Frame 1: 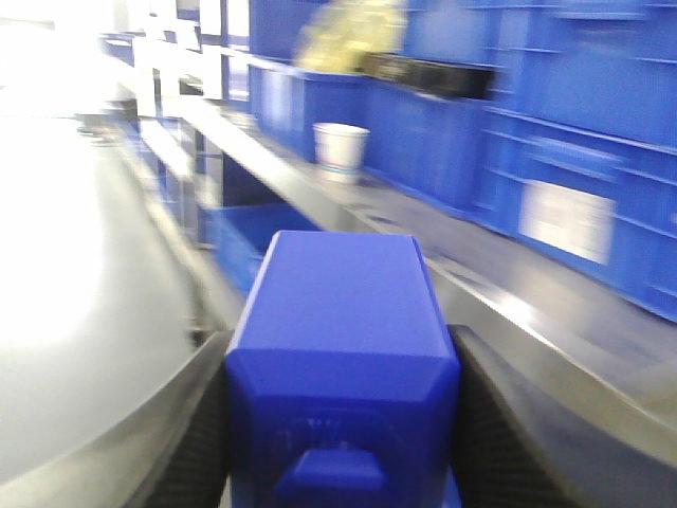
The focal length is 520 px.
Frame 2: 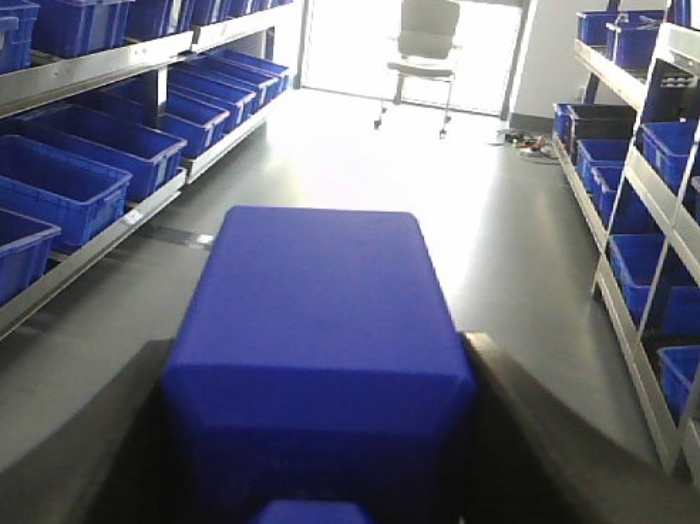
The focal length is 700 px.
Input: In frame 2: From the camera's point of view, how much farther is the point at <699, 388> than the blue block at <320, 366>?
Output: Around 121.4 cm.
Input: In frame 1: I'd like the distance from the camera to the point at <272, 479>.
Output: Around 9.4 cm.
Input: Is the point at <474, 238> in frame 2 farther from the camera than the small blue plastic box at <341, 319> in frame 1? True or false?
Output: True.
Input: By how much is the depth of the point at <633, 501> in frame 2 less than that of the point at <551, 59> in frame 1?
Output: 59.9 cm.
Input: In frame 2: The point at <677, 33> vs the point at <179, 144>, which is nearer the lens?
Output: The point at <677, 33>.
